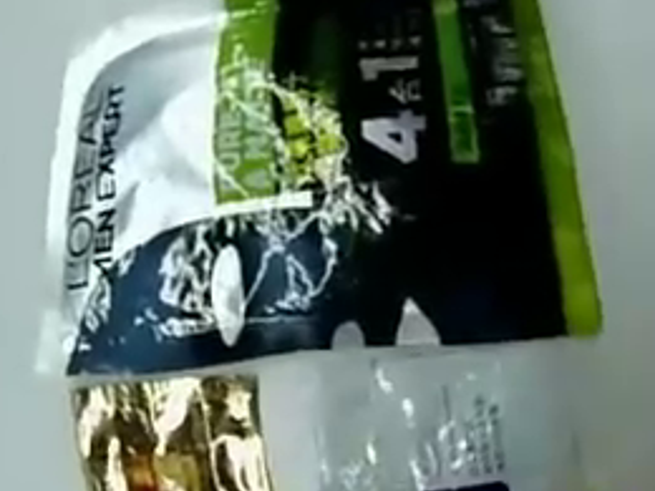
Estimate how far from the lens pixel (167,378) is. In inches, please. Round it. 6 in
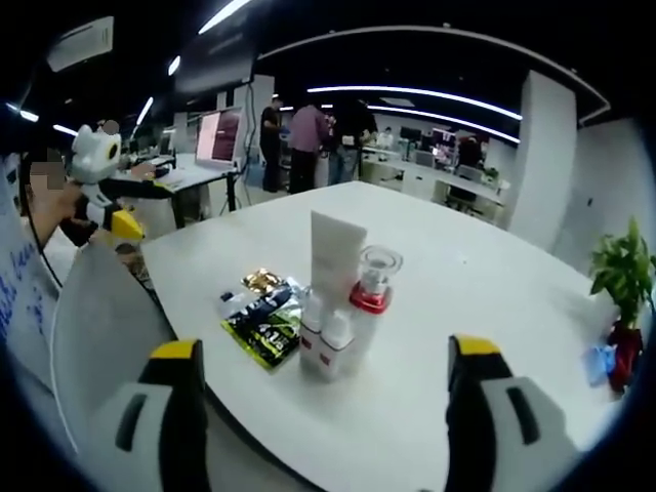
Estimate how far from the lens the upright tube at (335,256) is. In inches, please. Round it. 8 in
